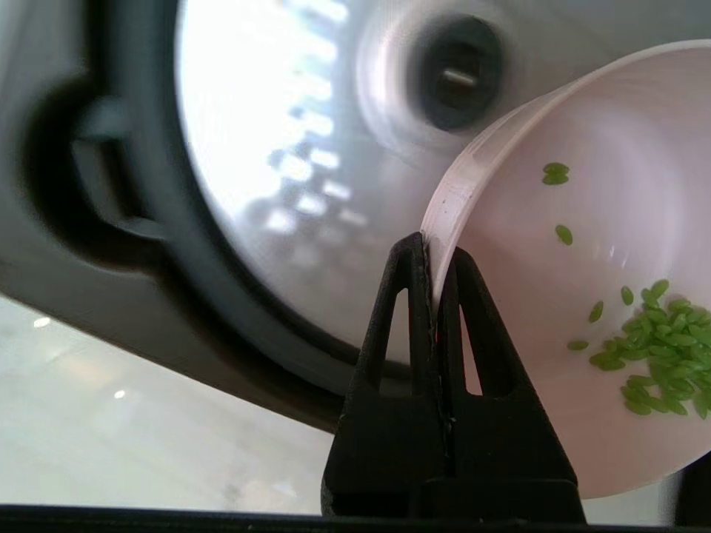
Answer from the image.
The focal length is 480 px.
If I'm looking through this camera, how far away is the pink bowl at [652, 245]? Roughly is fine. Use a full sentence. The pink bowl at [652, 245] has a depth from the camera of 17 cm.
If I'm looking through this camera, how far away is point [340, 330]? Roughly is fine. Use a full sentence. Point [340, 330] has a depth from the camera of 19 cm.
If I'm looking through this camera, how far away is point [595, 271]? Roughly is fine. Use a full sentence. Point [595, 271] has a depth from the camera of 18 cm.
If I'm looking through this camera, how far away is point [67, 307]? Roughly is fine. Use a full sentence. Point [67, 307] has a depth from the camera of 16 cm.
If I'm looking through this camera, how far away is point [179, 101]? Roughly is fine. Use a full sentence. Point [179, 101] has a depth from the camera of 16 cm.
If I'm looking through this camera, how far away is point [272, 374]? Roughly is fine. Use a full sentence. Point [272, 374] has a depth from the camera of 18 cm.
